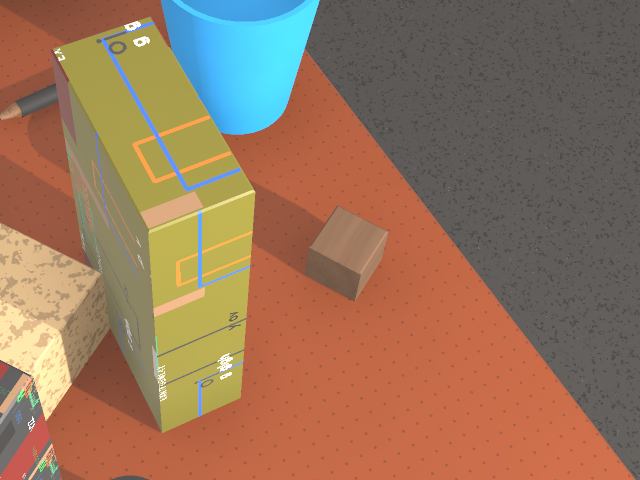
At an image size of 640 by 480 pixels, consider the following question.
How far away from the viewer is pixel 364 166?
0.664 m

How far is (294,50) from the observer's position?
61.4 centimetres

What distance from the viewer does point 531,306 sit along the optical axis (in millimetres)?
1406

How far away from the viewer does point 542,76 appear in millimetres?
1591

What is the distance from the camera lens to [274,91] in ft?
2.096

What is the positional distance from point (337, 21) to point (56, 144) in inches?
39.39

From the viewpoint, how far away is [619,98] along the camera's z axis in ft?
5.193

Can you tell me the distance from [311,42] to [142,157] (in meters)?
1.179

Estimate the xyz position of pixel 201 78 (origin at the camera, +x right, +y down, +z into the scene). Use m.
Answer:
(-0.062, -0.084, 0.624)

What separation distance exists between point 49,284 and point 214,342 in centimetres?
8.6

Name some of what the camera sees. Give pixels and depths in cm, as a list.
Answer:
- cube (345, 253): 59.9 cm

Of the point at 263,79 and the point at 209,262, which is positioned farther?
the point at 263,79

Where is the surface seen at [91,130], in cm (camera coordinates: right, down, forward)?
(-8.4, -4.0, 44.1)

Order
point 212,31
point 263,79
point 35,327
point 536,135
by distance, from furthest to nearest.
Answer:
point 536,135, point 263,79, point 212,31, point 35,327

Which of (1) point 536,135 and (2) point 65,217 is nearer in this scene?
(2) point 65,217

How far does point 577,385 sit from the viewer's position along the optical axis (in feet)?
4.453

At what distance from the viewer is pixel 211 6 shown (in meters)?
0.665

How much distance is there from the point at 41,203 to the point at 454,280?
0.729ft
